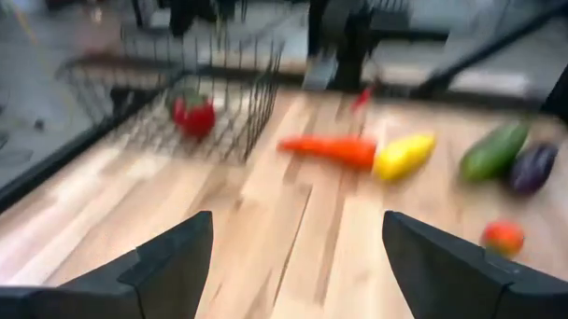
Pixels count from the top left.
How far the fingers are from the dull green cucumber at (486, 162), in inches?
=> 14.9 in.
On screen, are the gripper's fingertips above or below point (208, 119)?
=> Below.
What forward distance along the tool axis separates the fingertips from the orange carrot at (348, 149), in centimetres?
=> 30.5 cm.
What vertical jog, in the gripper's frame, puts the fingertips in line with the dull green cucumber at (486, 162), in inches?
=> 2.6 in down.
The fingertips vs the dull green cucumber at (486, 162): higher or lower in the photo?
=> Lower.
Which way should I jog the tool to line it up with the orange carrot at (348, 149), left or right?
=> Right.
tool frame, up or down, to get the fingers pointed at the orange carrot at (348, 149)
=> Down.
